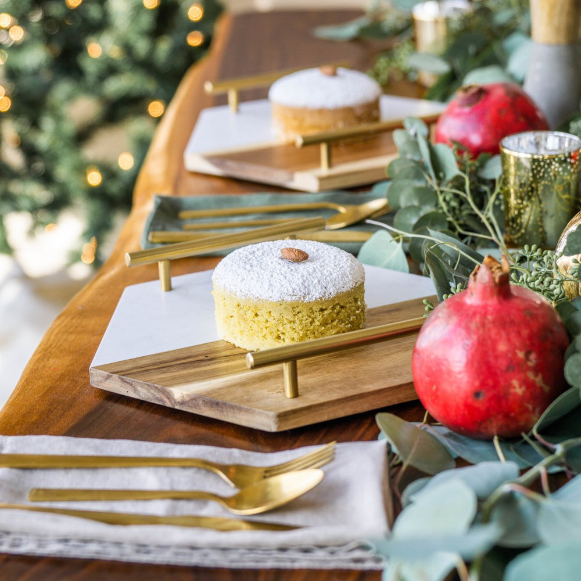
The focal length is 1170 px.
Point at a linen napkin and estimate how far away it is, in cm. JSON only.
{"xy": [178, 203], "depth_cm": 113.4}
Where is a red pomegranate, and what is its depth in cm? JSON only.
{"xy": [490, 357], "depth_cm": 69.8}
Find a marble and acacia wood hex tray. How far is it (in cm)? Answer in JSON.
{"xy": [219, 372], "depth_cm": 82.0}
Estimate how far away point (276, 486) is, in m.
0.702
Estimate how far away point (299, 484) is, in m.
0.700
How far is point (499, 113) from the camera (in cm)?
105.0
